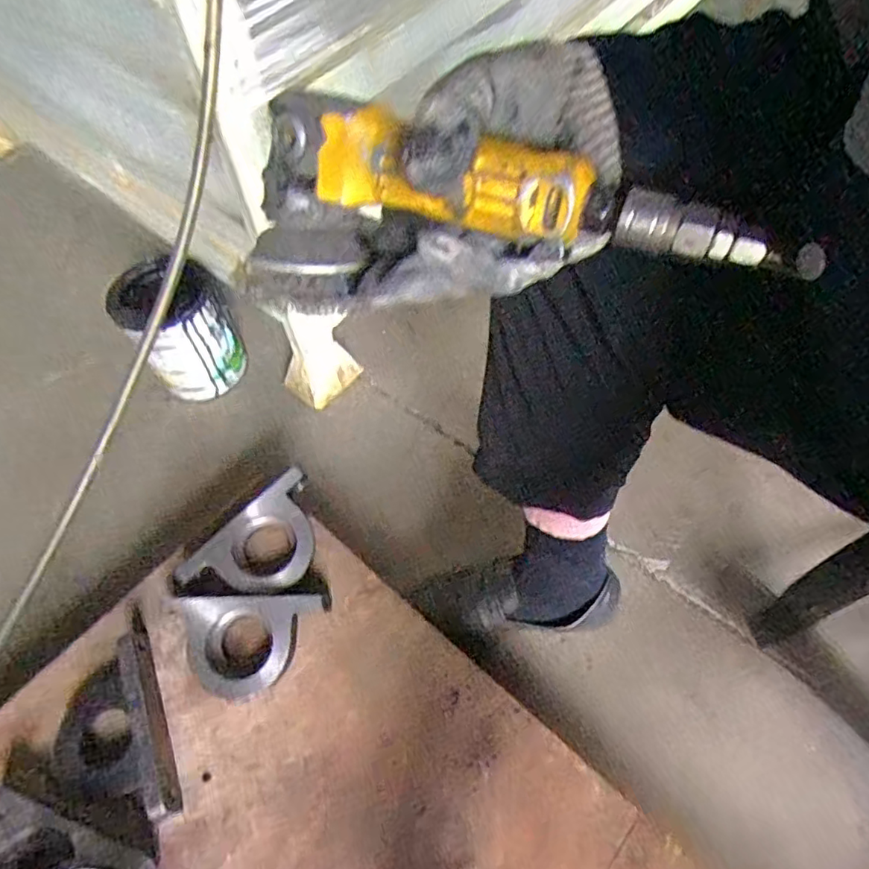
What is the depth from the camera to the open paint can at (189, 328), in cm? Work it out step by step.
Opposite edges: (135, 264), (233, 388)
Real size across the view ~ 21.7 cm
Apparent size = sqrt((233 - 135)**2 + (388 - 264)**2) = 158 px
Focal length ~ 570 px
Depth = focal length * real size / apparent size = 570 * 21.7 / 158 = 78.3 cm
